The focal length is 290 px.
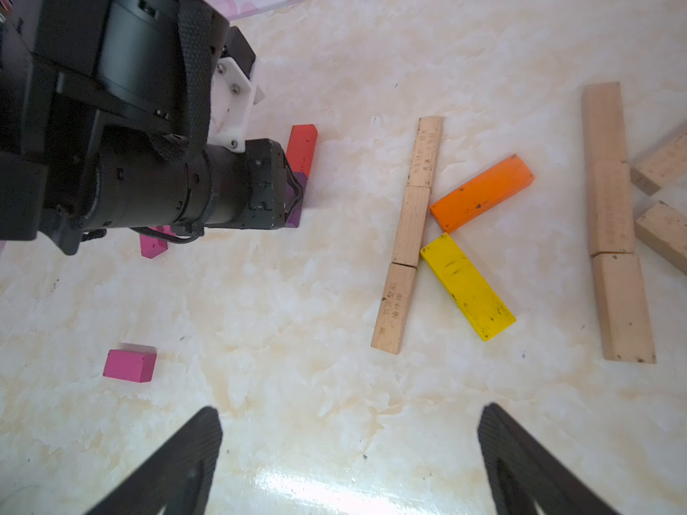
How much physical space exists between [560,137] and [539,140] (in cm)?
1.7

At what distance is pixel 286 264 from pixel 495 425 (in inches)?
10.52

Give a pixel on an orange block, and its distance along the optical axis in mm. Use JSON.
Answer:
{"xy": [481, 191], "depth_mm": 269}

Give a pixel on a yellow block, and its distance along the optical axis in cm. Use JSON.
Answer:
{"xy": [466, 286], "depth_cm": 25.1}

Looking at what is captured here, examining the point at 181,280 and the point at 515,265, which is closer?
the point at 515,265

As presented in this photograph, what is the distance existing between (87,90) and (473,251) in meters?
0.281

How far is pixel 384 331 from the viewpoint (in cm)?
26.1

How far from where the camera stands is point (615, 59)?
0.278 meters

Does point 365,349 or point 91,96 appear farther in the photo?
point 365,349

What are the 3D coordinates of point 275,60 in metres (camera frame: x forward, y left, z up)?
(0.419, 0.098, 0.266)

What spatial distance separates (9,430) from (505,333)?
0.621m

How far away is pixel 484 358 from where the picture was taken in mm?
246

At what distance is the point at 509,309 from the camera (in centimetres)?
25.0

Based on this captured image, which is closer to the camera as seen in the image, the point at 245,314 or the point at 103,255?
the point at 245,314

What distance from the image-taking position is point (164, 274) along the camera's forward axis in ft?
1.228

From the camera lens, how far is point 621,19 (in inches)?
11.28

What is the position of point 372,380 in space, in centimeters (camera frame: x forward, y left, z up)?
(26.7, -2.6, -10.7)

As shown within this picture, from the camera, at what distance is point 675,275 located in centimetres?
22.2

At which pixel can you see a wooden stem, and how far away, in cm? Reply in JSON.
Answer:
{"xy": [407, 223], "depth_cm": 28.1}

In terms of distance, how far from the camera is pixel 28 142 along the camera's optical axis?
4.52 inches
